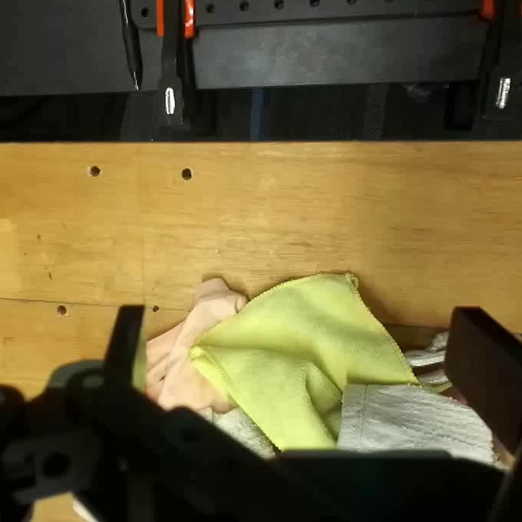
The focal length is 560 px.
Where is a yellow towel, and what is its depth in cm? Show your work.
Location: (306, 344)
Edges: (242, 409), (373, 317)
Span in the image = sqrt((373 - 242)^2 + (409 - 317)^2) = 160 px
True span: about 11.8 cm
Distance from the camera = focal length * true span / span in the image = 560 * 11.8 / 160 = 41.3 cm
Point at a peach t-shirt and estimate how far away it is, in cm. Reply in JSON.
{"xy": [182, 380], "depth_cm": 45.1}
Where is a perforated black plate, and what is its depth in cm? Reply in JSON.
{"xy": [336, 9], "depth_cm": 40.8}
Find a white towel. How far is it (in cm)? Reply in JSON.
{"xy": [406, 419], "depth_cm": 37.1}
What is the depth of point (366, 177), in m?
0.43
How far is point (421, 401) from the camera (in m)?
0.38
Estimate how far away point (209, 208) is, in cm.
46.2
